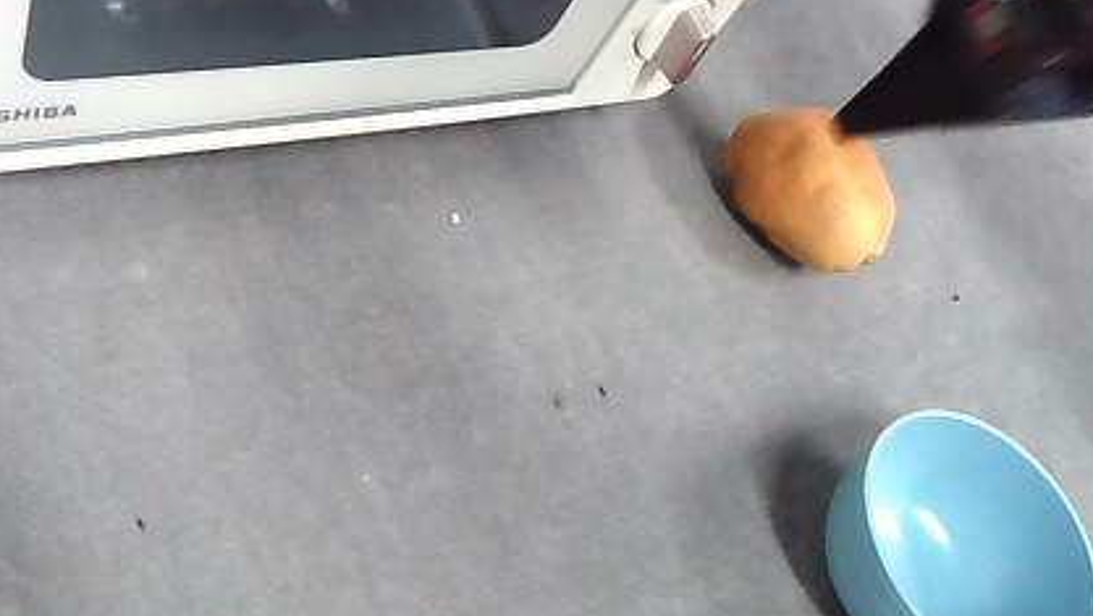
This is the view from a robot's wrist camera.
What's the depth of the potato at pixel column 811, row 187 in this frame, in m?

Estimated at 0.568m.

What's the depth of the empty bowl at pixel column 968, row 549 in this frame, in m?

Estimated at 0.542m.

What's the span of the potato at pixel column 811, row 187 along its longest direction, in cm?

Roughly 9.2cm at its longest.

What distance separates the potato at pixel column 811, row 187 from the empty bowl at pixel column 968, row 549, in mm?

approx 182mm

